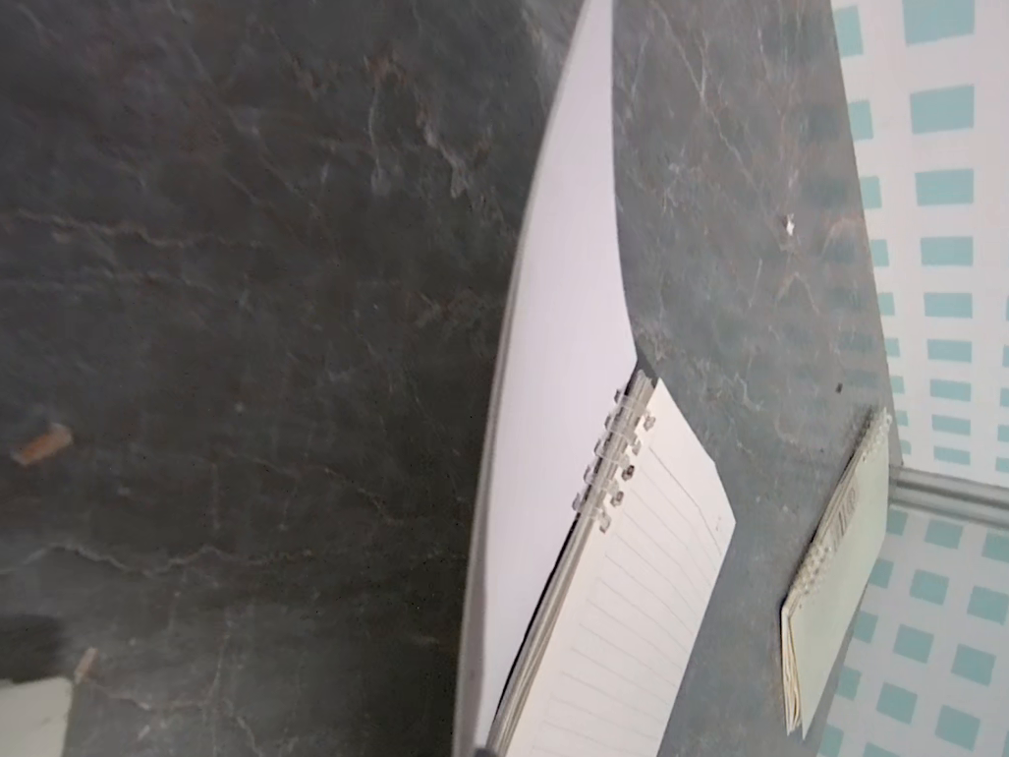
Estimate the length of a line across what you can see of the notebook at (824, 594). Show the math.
Physical size ~ 23.6 cm
Endpoints: (784, 699), (890, 425)
Size in the image = sqrt((890 - 784)**2 + (699 - 425)**2) = 294 px
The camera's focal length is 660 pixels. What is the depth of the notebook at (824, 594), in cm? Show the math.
Depth = focal length * physical size / size in the image = 660 * 23.6 / 294 = 53.0 cm
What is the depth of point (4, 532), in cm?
10.7
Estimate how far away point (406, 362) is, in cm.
16.4
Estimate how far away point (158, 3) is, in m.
0.11
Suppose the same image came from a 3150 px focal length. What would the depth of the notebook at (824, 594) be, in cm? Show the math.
Depth = focal length * physical size / size in the image = 3150 * 23.6 / 294 = 252.9 cm
